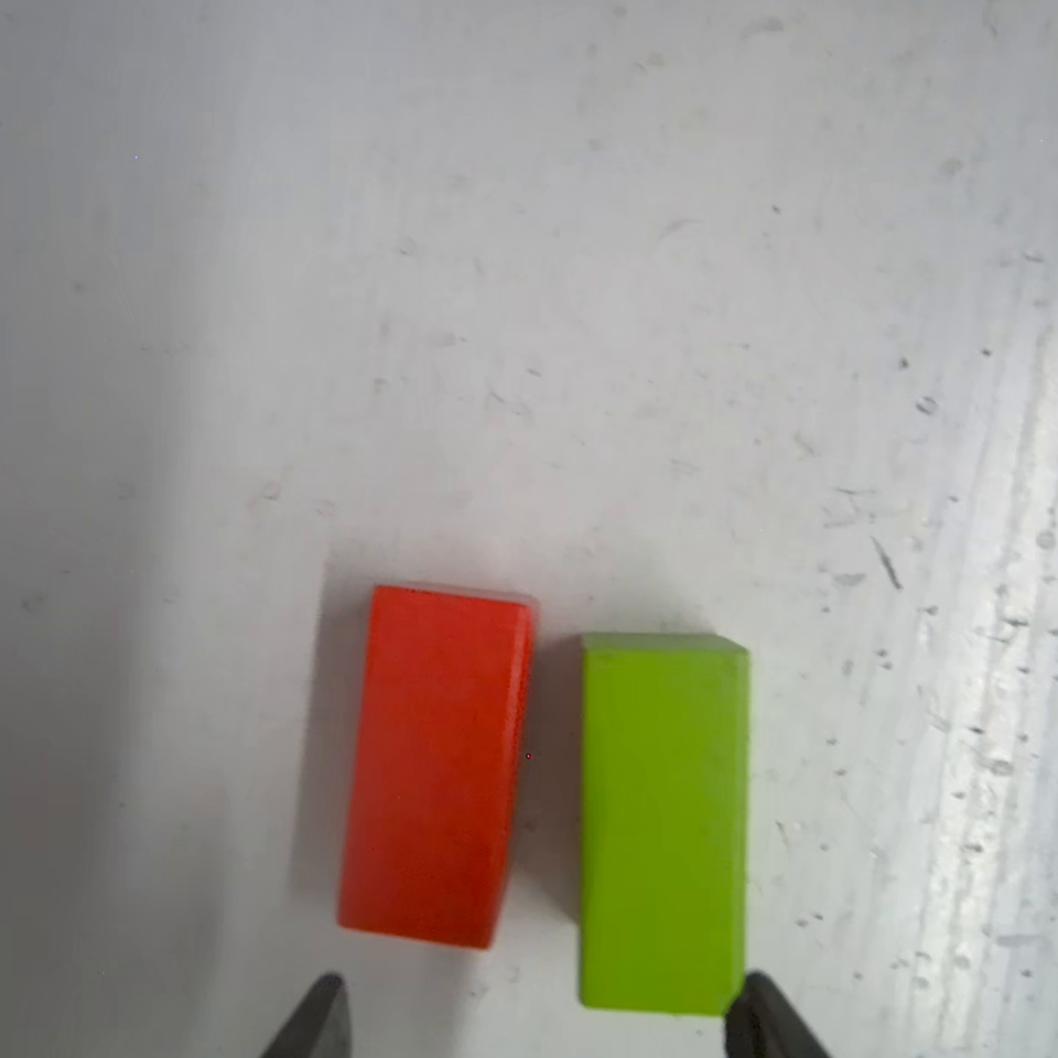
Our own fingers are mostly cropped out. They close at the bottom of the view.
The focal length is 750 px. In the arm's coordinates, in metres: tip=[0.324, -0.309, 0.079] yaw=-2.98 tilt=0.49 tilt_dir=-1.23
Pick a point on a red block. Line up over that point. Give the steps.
Red block: pixel (432, 768)
Where the gripper would land: (566, 836)
Offset right in the picture ≈ -0.022 m
Offset up in the picture ≈ 0.020 m
Picture right, in the arm's axes = (cos(yaw), sin(yaw)) = (cos(-2.98), sin(-2.98)) = (-0.987, -0.161)
Picture up, in the arm's axes = (-sin(yaw), cos(yaw)) = (0.161, -0.987)
Move = offset right × picture right + offset up × picture up = -0.022 × (-0.987, -0.161) + 0.020 × (0.161, -0.987) = (0.025, -0.016) m
Goal = tip + move = (0.324, -0.309) + (0.025, -0.016) = (0.349, -0.325) m
Distance to move = √(0.025² + (-0.016)²) = 0.030 m
Lined up before moving (within 0.02 m)? 0.030 ≥ 0.02, so no
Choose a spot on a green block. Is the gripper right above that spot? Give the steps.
Green block: pixel (665, 822)
Where the gripper would land: (566, 836)
Offset right in the picture ≈ 0.019 m
Offset up in the picture ≈ 0.011 m
Picture right, in the arm's axes = (cos(yaw), sin(yaw)) = (cos(-2.98), sin(-2.98)) = (-0.987, -0.161)
Picture up, in the arm's axes = (-sin(yaw), cos(yaw)) = (0.161, -0.987)
Move = offset right × picture right + offset up × picture up = 0.019 × (-0.987, -0.161) + 0.011 × (0.161, -0.987) = (-0.017, -0.014) m
Goal = tip + move = (0.324, -0.309) + (-0.017, -0.014) = (0.307, -0.323) m
Distance to move = √((-0.017)² + (-0.014)²) = 0.022 m
Lined up (within 0.02 m)? 0.022 ≥ 0.02, so no
